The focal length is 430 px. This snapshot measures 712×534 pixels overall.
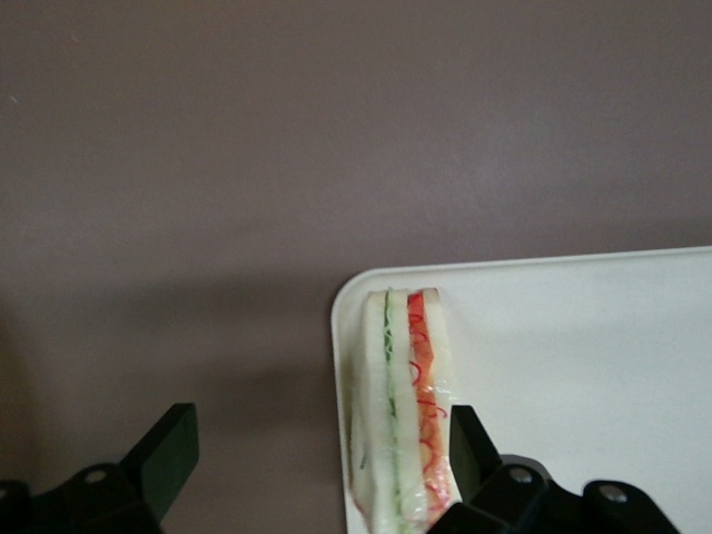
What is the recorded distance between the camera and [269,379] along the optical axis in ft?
0.984

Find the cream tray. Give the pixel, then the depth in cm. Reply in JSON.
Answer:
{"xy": [580, 356], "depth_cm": 30.2}

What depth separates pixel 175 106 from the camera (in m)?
0.281

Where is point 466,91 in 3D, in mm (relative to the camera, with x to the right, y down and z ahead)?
(71, -120, 285)

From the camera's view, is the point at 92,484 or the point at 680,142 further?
the point at 680,142

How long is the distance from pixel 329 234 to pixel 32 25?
23.0cm

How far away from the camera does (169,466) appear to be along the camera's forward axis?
128 millimetres

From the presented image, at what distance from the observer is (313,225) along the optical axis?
0.290 meters

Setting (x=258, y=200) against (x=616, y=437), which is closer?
(x=258, y=200)

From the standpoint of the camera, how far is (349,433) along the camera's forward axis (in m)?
0.301

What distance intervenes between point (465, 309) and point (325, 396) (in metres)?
0.115

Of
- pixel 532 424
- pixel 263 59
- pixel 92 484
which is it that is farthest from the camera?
pixel 532 424

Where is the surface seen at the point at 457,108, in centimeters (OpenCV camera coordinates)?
(6.6, -10.9, 28.5)

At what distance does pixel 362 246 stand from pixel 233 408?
14.5 cm

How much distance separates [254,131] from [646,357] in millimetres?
314

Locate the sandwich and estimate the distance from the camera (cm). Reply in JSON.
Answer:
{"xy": [398, 411], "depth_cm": 23.7}

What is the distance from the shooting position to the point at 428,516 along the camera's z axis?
20.5 centimetres

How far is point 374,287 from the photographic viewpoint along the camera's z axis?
293 mm

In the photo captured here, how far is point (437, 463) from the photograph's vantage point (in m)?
0.220
